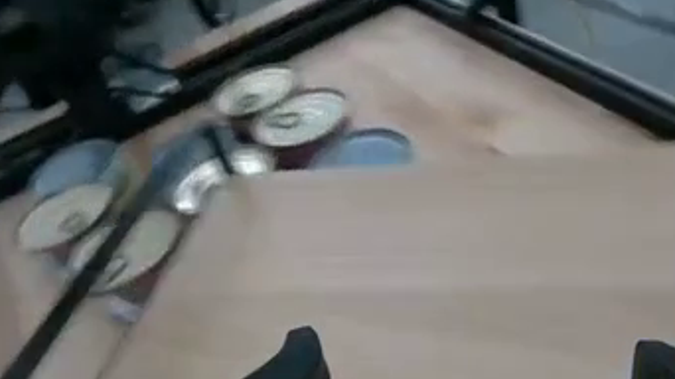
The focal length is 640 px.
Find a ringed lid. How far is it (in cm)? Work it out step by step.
Position in the image: (68, 214)
Edge pixels: (19, 240), (112, 193)
Apparent size = sqrt((112 - 19)^2 + (240 - 193)^2) = 104 px
Physical size: about 8.1 cm
Depth = focal length * physical size / apparent size = 640 * 8.1 / 104 = 49.8 cm
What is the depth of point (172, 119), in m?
0.69
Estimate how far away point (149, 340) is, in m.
0.25
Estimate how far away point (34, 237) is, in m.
0.52
